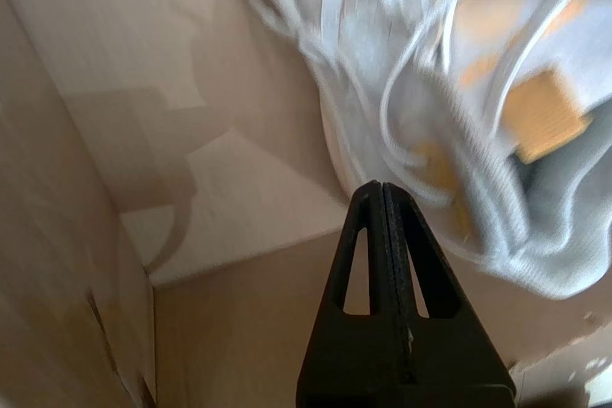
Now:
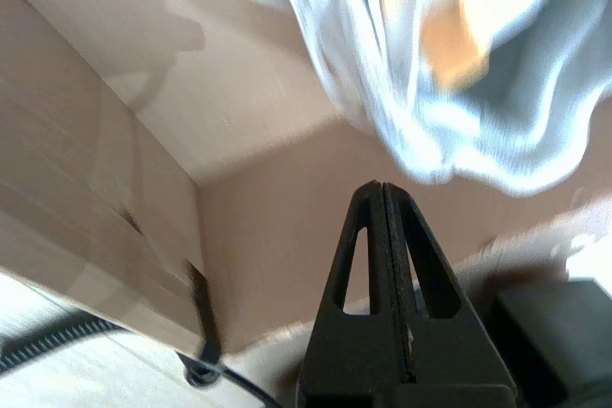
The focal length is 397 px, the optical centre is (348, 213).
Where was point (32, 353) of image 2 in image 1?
out of view
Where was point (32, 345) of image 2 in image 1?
out of view
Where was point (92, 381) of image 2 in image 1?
out of view
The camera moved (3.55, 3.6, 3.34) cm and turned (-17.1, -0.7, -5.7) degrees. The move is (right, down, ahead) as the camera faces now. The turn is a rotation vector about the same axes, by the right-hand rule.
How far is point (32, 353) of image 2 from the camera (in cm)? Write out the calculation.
Same point in image 1: out of view, so can't triangulate
Depth ≈ 33.0 cm
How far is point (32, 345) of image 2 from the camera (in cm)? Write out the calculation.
Same point in image 1: out of view, so can't triangulate
Depth ≈ 33.0 cm
